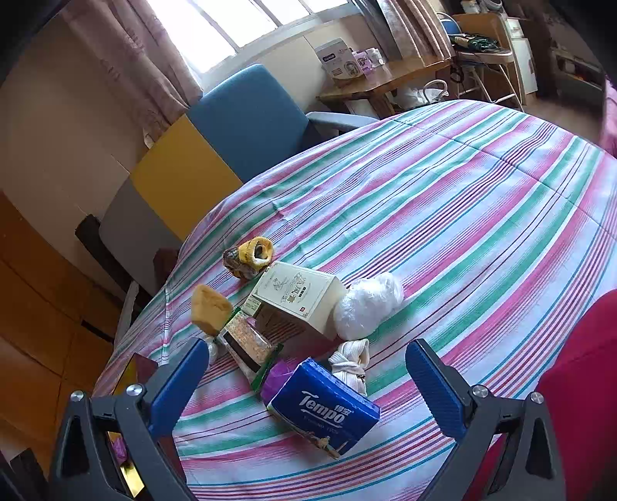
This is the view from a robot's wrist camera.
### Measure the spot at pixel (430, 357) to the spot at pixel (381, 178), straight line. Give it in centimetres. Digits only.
31.9

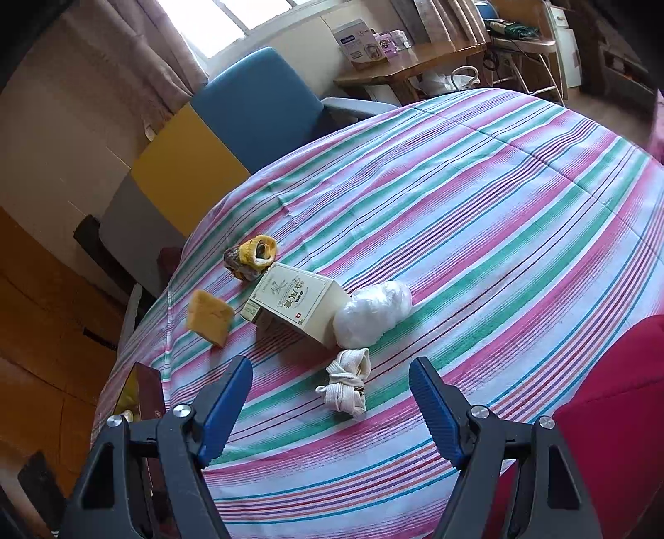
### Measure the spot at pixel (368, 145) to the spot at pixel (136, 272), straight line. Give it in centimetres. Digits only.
113.5

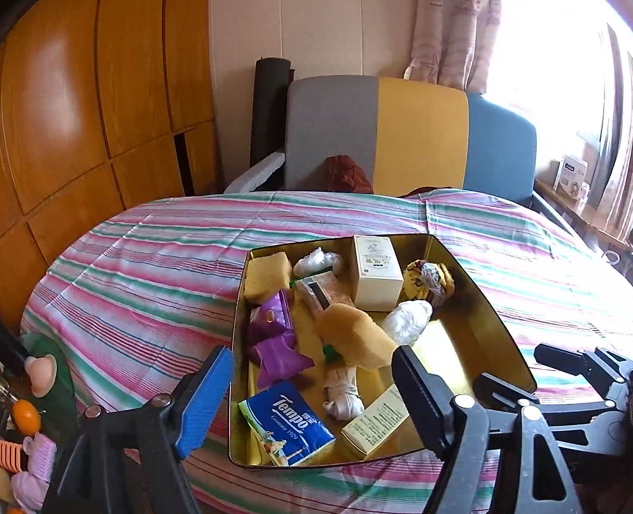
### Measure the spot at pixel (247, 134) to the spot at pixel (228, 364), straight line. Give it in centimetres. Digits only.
140.8

